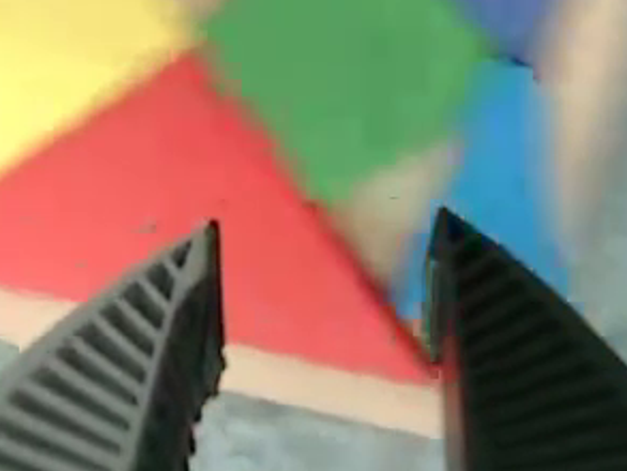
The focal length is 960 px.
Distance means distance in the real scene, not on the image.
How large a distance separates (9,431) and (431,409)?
3.64 inches

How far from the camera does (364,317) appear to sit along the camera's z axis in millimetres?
166

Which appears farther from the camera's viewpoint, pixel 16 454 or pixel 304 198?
pixel 304 198

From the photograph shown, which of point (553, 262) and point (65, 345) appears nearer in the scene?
point (65, 345)

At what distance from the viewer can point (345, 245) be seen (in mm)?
162

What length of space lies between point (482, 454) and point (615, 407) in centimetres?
1.4

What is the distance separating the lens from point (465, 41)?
0.479 feet

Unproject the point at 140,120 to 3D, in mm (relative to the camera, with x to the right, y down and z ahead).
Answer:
(-29, -19, 159)

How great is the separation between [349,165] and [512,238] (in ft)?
0.10

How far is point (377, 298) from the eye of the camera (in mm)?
165

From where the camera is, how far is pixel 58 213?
16.9cm

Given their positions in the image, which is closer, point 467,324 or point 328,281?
point 467,324

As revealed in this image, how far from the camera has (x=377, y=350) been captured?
168 mm

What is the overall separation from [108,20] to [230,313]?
0.05 meters

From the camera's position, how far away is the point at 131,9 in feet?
0.50

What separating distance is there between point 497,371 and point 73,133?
91mm

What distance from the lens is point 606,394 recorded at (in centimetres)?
9.6

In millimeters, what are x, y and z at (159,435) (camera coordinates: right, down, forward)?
(-15, 20, 99)

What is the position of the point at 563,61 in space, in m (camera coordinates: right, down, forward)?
(0.038, -0.027, 0.146)

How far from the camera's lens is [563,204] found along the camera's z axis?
15.5 cm

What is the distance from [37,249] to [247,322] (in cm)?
3.9
